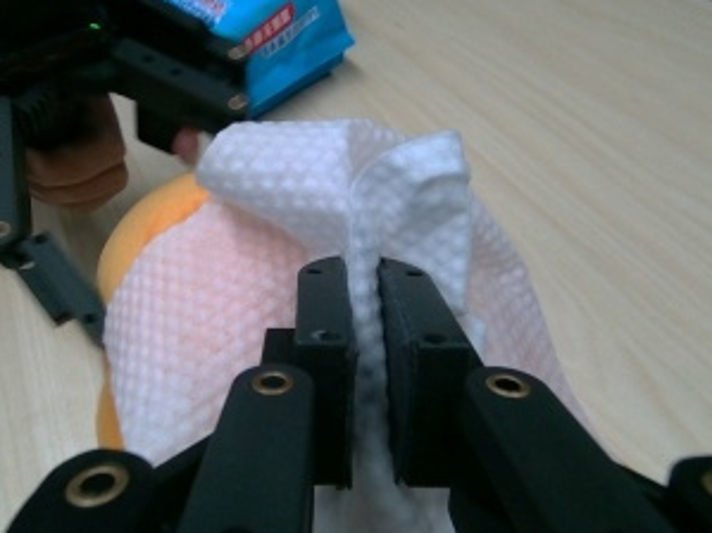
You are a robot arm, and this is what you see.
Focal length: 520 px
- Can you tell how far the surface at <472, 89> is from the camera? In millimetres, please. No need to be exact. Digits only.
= 366
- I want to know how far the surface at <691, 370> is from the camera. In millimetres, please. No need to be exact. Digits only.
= 233
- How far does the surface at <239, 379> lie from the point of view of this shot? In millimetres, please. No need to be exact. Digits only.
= 68
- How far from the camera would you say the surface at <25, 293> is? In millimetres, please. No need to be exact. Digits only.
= 239
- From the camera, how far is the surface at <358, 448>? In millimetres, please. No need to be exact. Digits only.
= 88
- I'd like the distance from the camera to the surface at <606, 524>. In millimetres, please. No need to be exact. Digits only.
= 49
